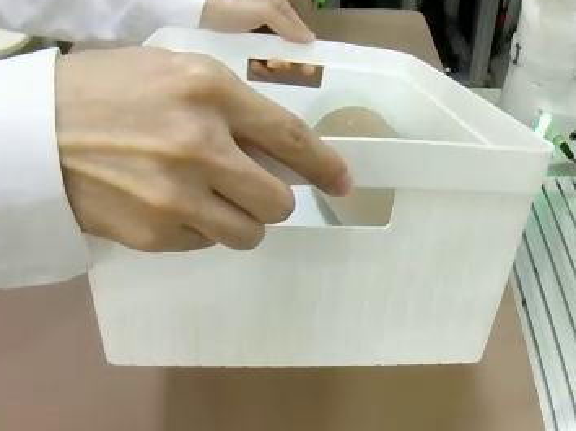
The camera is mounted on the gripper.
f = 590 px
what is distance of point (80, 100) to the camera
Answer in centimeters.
22.0 cm
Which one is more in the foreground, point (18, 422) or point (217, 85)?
point (217, 85)
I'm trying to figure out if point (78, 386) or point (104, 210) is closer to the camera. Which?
point (104, 210)
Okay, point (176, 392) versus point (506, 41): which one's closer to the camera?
point (176, 392)
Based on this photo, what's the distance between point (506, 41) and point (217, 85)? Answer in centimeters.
216.1 cm
